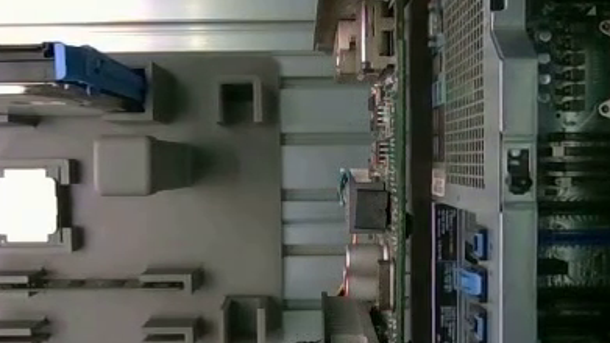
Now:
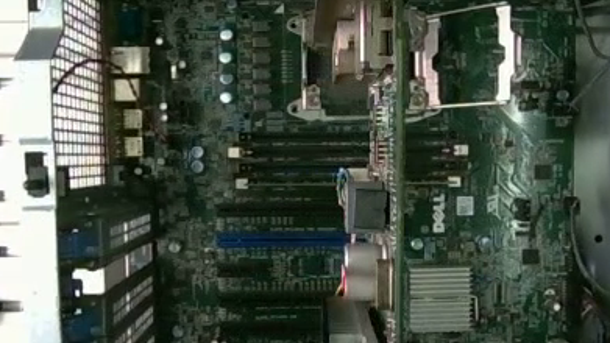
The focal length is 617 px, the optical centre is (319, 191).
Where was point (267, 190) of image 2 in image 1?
[572, 189]
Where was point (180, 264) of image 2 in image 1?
hidden
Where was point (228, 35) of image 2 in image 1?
[547, 36]
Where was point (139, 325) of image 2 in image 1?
hidden
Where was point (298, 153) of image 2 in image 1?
[604, 153]
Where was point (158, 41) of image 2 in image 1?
hidden
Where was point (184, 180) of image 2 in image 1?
hidden
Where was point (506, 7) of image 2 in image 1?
out of view
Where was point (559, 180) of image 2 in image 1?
out of view
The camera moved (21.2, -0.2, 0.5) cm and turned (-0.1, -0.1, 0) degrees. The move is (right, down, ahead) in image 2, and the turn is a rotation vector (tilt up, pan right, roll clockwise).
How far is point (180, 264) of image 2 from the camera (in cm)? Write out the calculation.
Match in image 1: hidden, so can't triangulate
Depth by eye ≈ 41.9 cm
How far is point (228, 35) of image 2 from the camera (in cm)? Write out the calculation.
Match in image 1: (547, 36)
Lens distortion: small
Corrected for the turn = (547, 36) rotated by (0.1, 0.1, 0) degrees = (548, 35)
Shift in x = 548 - 228 = 320 px
Pixels from centre = 548 - 319 = 229 px
Depth = (focal length · move right - pixels from centre · move ahead) / shift = (617 · 21.2 - 229 · 0.5) / 320 = (13080.4 - 114.5) / 320 = 12965.9 / 320 = 40.5 cm
